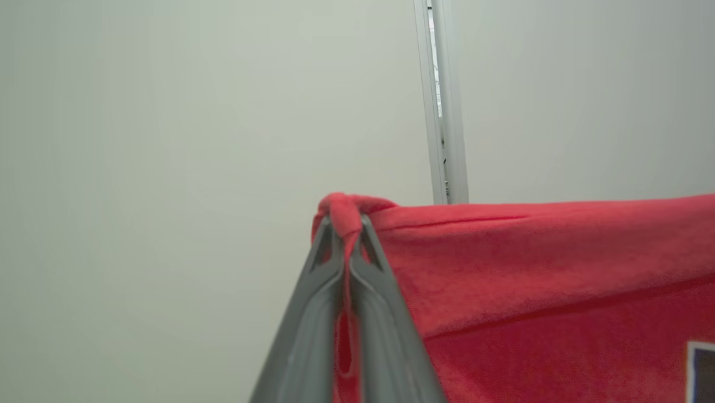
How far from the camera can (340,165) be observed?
25.40 inches

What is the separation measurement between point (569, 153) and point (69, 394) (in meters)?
1.10

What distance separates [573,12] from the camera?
688 millimetres

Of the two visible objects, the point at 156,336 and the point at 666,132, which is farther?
the point at 666,132

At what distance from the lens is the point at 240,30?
2.031 feet

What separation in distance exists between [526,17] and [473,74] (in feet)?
0.57

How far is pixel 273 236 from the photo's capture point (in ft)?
2.04

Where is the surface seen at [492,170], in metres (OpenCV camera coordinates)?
(0.288, -0.066, 0.691)

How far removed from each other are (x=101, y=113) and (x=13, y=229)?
0.861 feet

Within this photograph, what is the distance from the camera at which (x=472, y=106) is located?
2.249ft

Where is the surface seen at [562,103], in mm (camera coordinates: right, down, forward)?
(446, -213, 700)

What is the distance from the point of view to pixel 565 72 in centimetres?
69.6

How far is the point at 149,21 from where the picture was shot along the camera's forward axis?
593 mm

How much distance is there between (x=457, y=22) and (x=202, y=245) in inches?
26.88

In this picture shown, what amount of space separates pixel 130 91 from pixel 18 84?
20.3cm

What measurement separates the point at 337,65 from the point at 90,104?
46.6cm

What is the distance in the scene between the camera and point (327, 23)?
64.4cm

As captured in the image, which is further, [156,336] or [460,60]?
[460,60]

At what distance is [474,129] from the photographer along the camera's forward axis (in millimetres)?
687

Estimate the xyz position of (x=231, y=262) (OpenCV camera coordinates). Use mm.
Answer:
(-238, 117, 609)

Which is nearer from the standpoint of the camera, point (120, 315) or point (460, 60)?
point (120, 315)
